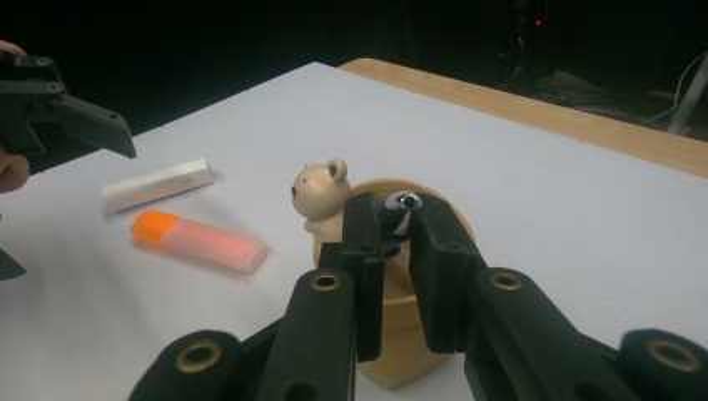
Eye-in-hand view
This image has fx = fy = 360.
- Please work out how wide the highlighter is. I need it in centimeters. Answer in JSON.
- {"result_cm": 3}
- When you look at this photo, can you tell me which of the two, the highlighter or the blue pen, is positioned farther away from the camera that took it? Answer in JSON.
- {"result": "highlighter"}
